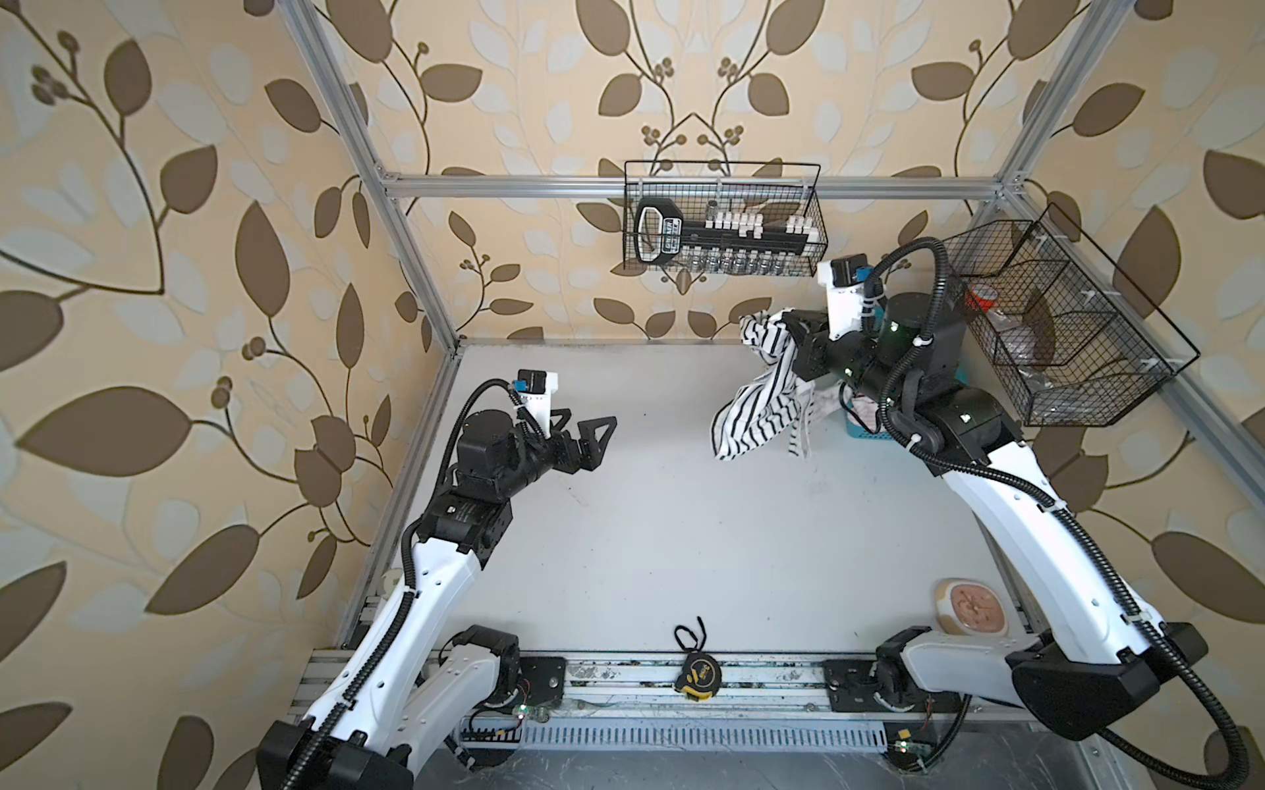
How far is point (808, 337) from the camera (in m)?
0.558
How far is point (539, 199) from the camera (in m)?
0.973
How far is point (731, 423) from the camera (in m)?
0.713
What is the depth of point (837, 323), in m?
0.557
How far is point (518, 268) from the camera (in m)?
1.099
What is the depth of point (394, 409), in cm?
101.3
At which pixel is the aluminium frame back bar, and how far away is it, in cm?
(382, 187), 92.7 cm
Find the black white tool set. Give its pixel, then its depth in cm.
(723, 241), 85.0 cm
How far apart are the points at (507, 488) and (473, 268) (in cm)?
68.0
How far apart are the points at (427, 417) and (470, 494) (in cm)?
65.9
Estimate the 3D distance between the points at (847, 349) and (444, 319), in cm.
98.8
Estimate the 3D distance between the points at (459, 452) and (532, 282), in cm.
67.0
